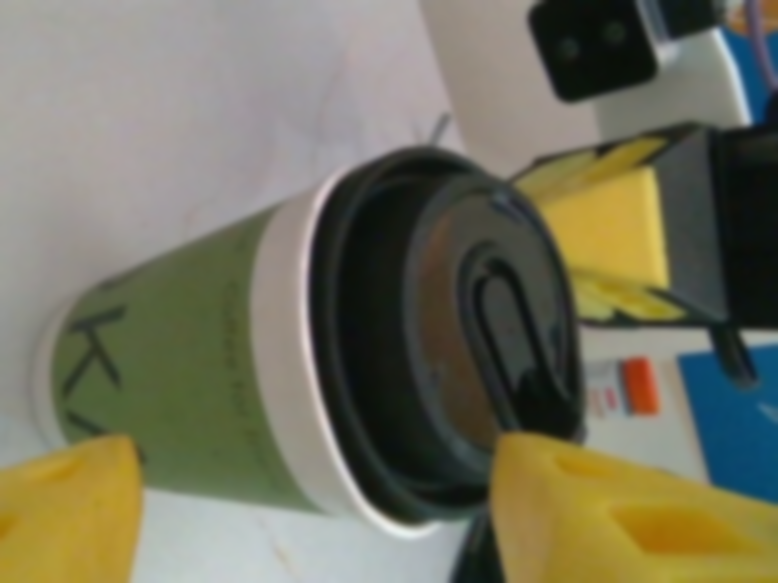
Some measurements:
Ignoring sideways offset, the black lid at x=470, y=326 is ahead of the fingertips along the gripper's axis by 4 centimeters.
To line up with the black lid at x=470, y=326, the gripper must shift right.
